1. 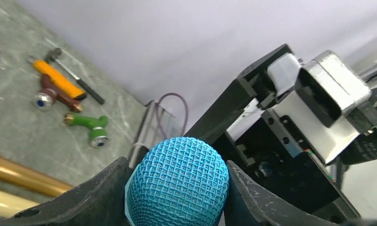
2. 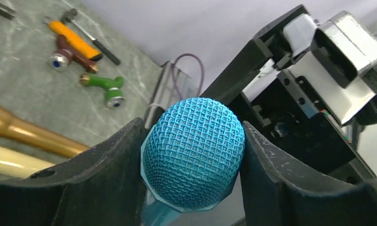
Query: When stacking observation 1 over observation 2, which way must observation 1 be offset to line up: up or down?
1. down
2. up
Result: 2
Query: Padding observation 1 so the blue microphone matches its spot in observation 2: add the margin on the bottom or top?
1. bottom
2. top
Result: 1
